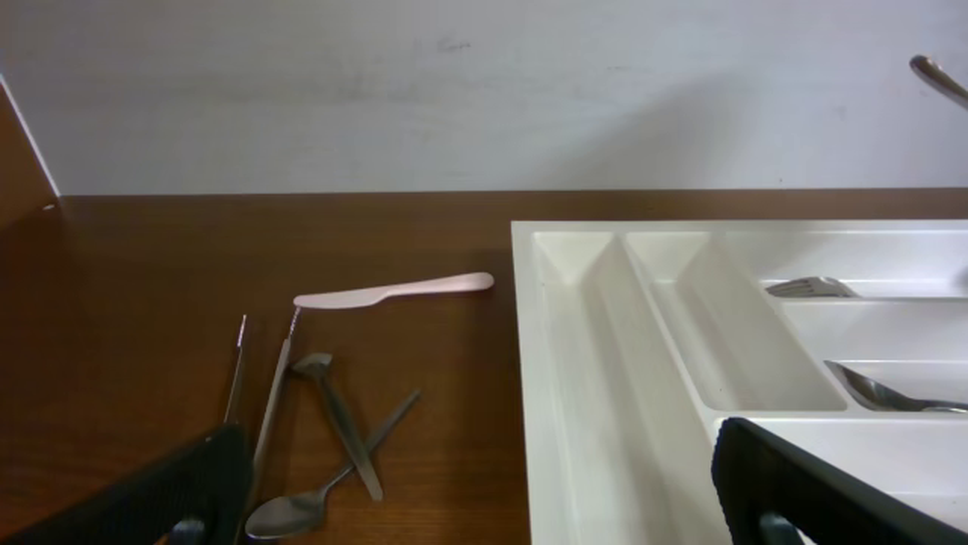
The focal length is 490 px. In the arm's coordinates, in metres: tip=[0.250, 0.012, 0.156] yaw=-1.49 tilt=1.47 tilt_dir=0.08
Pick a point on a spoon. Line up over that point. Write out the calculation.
Spoon: at (288, 515)
Where the gripper would land: below the picture
Gap right in the picture ≈ -0.106 m
Gap up in the picture ≈ 0.090 m
Picture right, in the arm's axes = (cos(yaw), sin(yaw)) = (cos(-1.49), sin(-1.49)) = (0.081, -0.997)
Picture up, in the arm's axes = (-sin(yaw), cos(yaw)) = (0.997, 0.081)
Move = gap right * picture right + gap up * picture up = -0.106 * (0.081, -0.997) + 0.090 * (0.997, 0.081) = (0.081, 0.113) m
New position = tip + move = (0.250, 0.012) + (0.081, 0.113) = (0.331, 0.125) m
Distance to move = sqrt(0.081^2 + 0.113^2) = 0.139 m
Already lined up (within 0.02 m)? 0.139 >= 0.02, so no
